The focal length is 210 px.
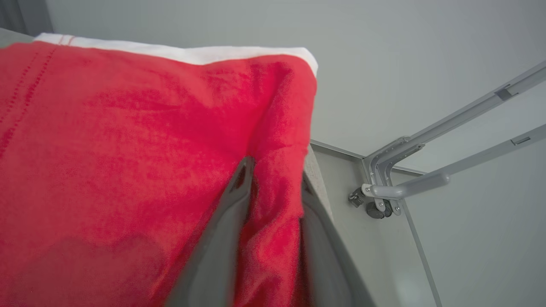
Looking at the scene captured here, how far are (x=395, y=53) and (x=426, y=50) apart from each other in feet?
0.227

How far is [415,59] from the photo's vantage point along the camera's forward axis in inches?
18.00

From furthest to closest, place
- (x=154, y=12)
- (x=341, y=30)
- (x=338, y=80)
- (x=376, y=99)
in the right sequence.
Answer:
(x=376, y=99) → (x=338, y=80) → (x=341, y=30) → (x=154, y=12)

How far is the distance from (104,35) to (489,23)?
735mm

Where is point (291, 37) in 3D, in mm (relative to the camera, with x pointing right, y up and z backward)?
(41, 220, -401)

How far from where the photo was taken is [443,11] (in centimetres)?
36.9

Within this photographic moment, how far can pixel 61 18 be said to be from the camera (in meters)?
0.335

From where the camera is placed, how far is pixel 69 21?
0.339 metres

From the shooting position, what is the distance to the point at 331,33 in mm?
399

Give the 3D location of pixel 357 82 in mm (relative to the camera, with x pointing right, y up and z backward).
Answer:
(210, 168, -502)

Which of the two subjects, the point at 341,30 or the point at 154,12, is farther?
the point at 341,30

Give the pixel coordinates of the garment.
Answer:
(128, 149)

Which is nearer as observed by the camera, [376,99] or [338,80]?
[338,80]

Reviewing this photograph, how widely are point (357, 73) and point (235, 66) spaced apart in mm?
451

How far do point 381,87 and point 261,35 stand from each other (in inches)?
12.93

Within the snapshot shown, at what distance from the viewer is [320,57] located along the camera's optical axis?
0.442 meters

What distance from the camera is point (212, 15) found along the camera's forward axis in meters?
0.357

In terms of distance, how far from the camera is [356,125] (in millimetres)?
641
